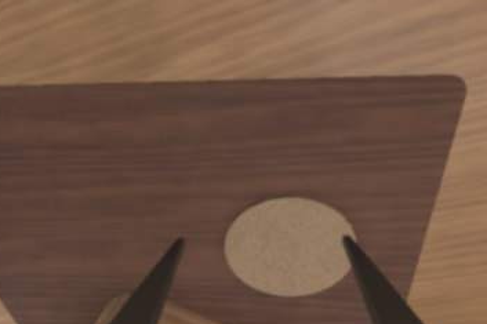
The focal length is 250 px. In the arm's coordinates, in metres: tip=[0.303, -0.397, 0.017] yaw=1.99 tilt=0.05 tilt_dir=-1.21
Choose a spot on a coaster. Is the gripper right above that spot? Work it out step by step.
Coaster: pixel (289, 246)
Where the gripper would land: (267, 189)
Error right in the image ≈ 0.017 m
Error up in the image ≈ -0.048 m
Image right, in the arm's axes = (cos(yaw), sin(yaw)) = (cos(1.99), sin(1.99)) = (-0.407, 0.913)
Image up, in the arm's axes = (-sin(yaw), cos(yaw)) = (-0.913, -0.407)
Move = error right × image right + error up × image up = 0.017 × (-0.407, 0.913) + (-0.048) × (-0.913, -0.407) = (0.037, 0.035) m
Target = tip + move = (0.303, -0.397) + (0.037, 0.035) = (0.340, -0.362) m
Distance to move = √(0.037² + 0.035²) = 0.051 m
Lined up (within 0.02 m)? 0.051 ≥ 0.02, so no
